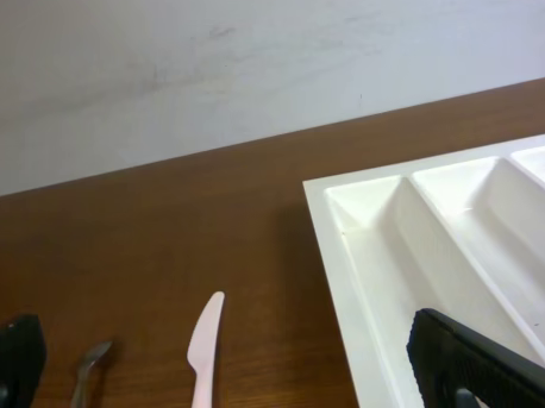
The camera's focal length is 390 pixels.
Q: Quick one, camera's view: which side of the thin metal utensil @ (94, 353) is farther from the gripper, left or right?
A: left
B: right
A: A: left
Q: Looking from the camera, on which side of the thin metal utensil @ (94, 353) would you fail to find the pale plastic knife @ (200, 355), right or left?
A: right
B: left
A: B: left
